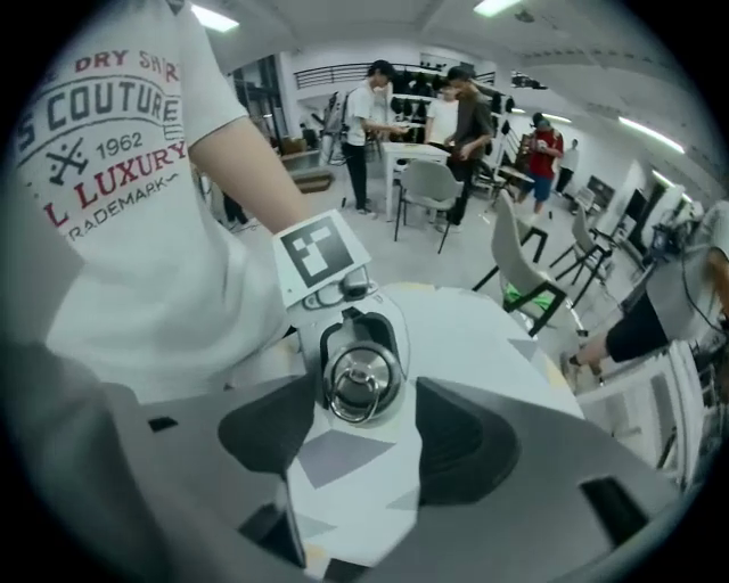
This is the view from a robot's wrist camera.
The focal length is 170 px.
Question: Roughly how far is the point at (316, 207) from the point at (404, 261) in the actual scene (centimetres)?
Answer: Just about 160.0 cm.

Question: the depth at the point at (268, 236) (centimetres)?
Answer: Close to 187.9 cm.

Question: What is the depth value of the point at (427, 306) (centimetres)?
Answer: I'd estimate 30.4 cm.

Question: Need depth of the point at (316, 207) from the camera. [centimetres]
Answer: Maybe 222.2 cm.

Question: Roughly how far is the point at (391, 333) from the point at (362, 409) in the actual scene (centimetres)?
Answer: roughly 9.0 cm

